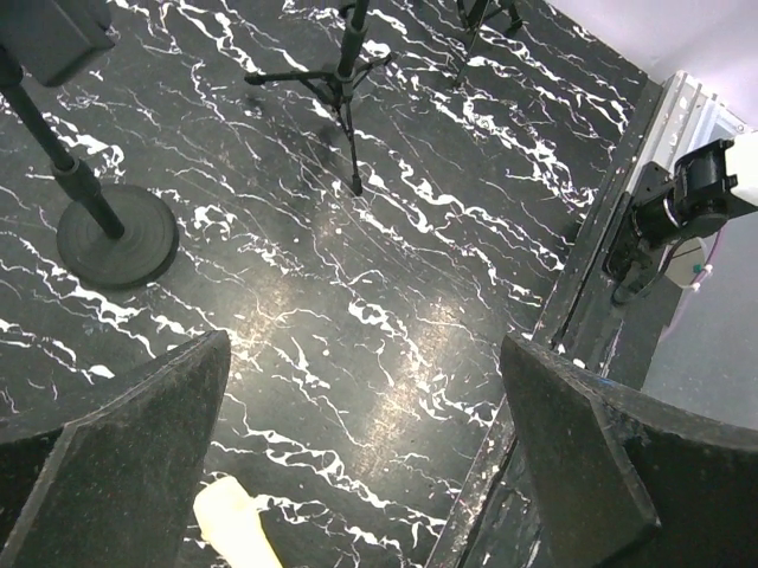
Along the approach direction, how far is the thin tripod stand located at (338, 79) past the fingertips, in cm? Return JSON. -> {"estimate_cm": 39.0}
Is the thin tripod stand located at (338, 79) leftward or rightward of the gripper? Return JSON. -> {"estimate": "left"}
